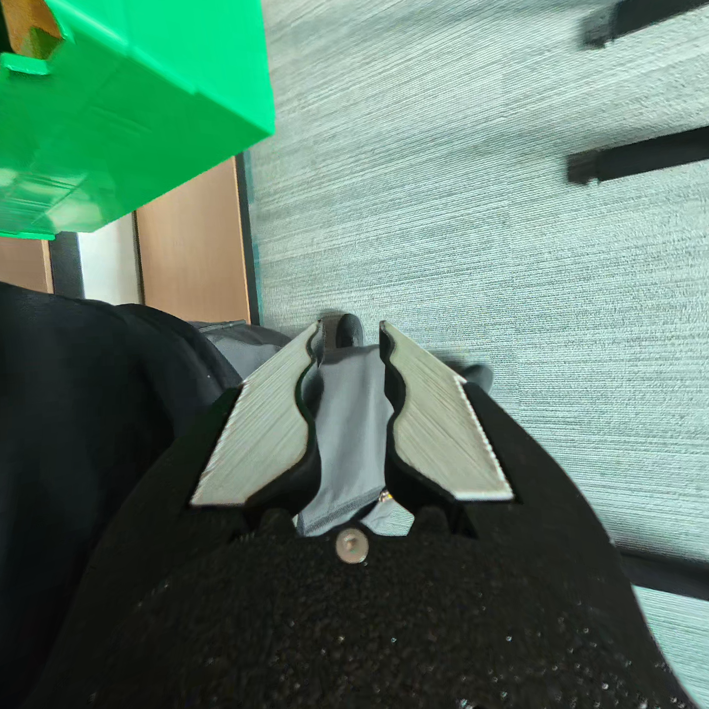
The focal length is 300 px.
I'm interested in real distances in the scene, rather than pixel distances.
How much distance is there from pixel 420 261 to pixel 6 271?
104.9 cm

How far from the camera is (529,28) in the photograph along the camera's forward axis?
811 mm

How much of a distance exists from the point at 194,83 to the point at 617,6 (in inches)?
45.78

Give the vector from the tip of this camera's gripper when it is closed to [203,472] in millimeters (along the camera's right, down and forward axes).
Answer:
(-34, 41, -85)

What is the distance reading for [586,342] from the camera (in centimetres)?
80.7

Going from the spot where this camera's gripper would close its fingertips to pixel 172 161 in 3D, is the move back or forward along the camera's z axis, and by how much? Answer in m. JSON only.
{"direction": "forward", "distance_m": 0.027}

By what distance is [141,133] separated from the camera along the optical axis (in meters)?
0.148

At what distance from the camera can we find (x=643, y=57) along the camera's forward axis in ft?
2.371

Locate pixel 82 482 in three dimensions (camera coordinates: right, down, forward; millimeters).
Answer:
(-141, 66, 154)

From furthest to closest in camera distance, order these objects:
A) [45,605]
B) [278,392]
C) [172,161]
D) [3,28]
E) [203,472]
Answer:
[3,28] > [172,161] > [45,605] > [278,392] > [203,472]

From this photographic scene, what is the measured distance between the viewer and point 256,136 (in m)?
0.163

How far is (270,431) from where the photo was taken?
78 mm

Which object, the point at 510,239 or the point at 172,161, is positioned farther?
the point at 510,239

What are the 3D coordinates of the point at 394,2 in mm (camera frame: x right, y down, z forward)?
(128, -1125, 950)

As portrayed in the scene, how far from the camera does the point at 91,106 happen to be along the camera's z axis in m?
0.123

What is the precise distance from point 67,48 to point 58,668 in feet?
0.534

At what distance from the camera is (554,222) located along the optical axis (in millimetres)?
818

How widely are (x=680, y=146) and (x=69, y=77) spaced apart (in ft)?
3.627

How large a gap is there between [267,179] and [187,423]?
1.260 meters

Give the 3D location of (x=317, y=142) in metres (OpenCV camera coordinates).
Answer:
(-0.135, -0.779, 1.092)

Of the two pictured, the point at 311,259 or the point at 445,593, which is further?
the point at 311,259

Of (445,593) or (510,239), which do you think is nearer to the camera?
(445,593)

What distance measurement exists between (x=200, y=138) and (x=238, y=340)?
0.196 m

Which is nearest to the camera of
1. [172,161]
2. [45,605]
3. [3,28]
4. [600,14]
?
[45,605]

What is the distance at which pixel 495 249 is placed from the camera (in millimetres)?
881

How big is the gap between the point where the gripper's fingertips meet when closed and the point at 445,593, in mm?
119

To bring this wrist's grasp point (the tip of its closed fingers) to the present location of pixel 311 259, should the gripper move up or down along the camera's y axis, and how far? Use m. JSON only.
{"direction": "up", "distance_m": 0.347}
